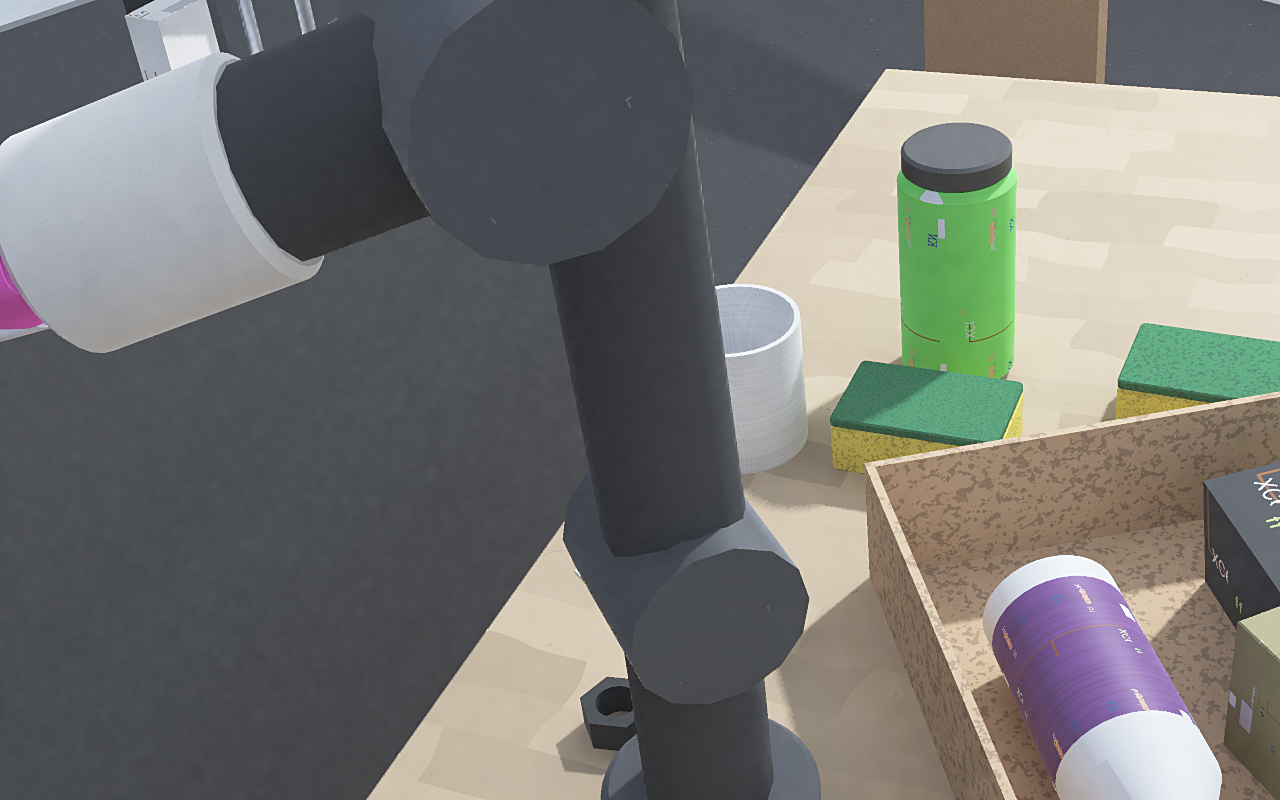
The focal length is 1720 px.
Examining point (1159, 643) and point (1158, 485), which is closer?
point (1159, 643)

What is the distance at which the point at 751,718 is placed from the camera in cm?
70.9

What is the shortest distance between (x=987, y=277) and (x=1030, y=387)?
0.084 meters

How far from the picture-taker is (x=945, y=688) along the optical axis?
0.757 metres

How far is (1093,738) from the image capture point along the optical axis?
0.714 metres

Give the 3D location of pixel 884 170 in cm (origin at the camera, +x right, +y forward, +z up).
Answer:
(18.2, 128.0, 17.1)

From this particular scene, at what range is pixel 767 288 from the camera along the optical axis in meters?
1.003

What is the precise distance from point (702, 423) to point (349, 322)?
0.548 metres

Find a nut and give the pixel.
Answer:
[607,704]

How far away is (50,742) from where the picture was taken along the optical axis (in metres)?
0.915

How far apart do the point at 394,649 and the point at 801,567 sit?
1.379 ft

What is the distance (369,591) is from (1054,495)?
51.0 centimetres

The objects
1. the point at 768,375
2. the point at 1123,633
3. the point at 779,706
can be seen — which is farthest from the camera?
the point at 768,375

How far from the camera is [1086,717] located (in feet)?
2.371

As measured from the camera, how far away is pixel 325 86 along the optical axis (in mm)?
435

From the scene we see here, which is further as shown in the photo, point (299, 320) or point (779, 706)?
point (299, 320)

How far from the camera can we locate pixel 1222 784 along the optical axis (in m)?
0.763

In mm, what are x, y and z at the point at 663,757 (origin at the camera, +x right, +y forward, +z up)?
(10, 715, -148)
